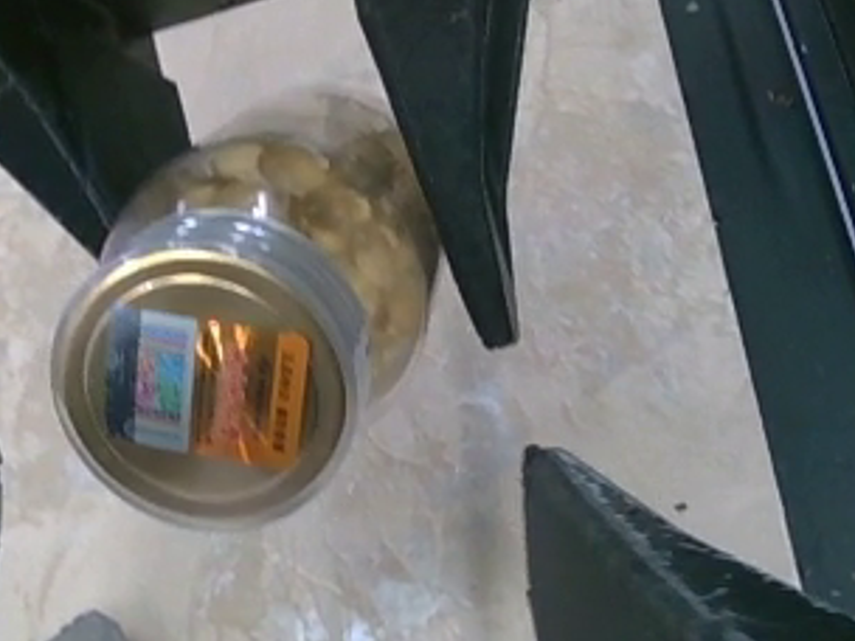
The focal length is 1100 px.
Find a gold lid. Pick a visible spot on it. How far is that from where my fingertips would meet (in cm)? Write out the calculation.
Where the fingertips would meet: pixel (258, 482), depth ≈ 14.8 cm
Gold lid: pixel (217, 290), depth ≈ 13.3 cm
Forward = object depth − fingertip depth = 13.3 − 14.8 = -1.5 cm
Right of the fingertips ≈ -0.4 cm
Down from the fingertips ≈ -2.6 cm
Distance = √(forward² + right² + down²) = √((-1.5)² + (-0.4)² + (-2.6)²) = 3.0 cm
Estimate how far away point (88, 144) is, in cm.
18.5
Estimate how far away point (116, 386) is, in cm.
13.9
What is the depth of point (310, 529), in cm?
34.5
